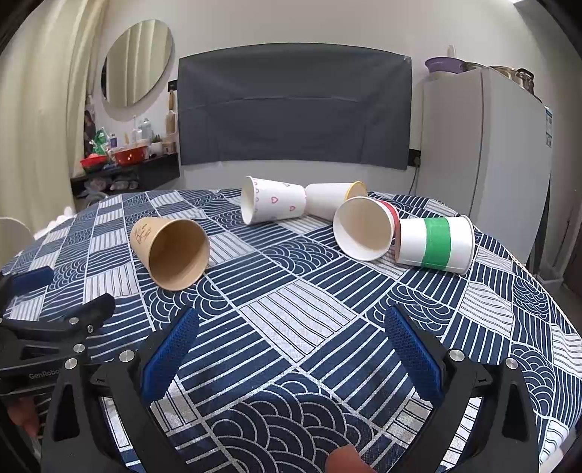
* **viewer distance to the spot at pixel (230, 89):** 0.895 metres
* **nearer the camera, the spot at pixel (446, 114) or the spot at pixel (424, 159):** The spot at pixel (446, 114)
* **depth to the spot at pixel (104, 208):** 0.443 metres
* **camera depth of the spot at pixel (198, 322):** 0.112 metres
